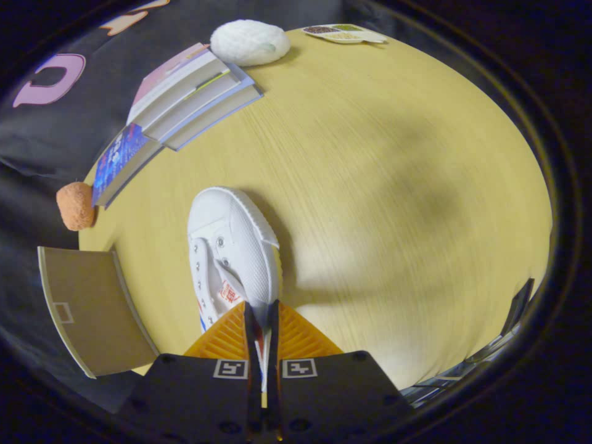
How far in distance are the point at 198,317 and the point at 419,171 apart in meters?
0.32

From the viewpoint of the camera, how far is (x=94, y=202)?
0.28 metres

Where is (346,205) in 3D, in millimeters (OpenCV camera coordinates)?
(47, -18, 182)

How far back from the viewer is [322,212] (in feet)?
0.62

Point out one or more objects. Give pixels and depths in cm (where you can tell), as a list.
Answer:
- white canvas shoe (233,246)
- small divided dish (345,32)
- orange fuzzy ball (76,205)
- wooden table (388,172): 17.4 cm

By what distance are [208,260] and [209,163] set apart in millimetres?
148

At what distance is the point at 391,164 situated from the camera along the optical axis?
174 mm

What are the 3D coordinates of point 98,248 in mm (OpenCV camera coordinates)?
(-482, 72, 316)

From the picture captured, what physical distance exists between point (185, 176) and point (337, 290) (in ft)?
0.81

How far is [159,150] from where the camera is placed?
27.1 cm

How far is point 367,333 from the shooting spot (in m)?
0.16

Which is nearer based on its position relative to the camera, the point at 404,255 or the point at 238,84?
the point at 404,255

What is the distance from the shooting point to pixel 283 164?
20.4 cm

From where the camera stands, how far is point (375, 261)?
170 mm

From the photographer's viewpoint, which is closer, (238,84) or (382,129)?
(382,129)

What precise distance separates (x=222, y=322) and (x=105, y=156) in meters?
0.53

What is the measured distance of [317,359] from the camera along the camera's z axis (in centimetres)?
6.5

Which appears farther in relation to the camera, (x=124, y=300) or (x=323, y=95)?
(x=124, y=300)
